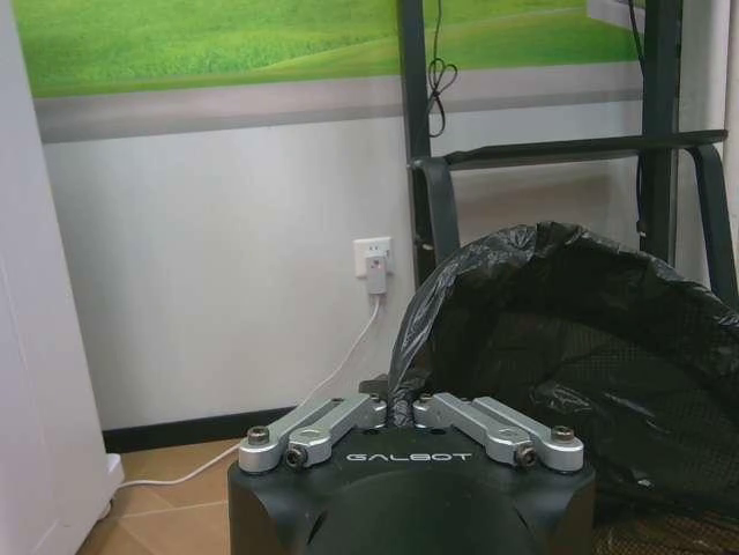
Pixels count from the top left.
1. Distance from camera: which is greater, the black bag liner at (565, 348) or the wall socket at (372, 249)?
wall socket
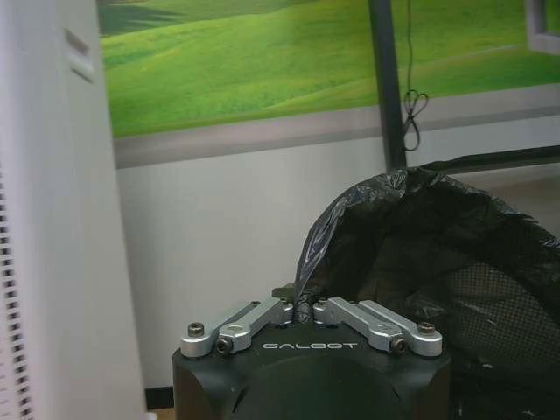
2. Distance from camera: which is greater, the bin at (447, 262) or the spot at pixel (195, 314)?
spot at pixel (195, 314)
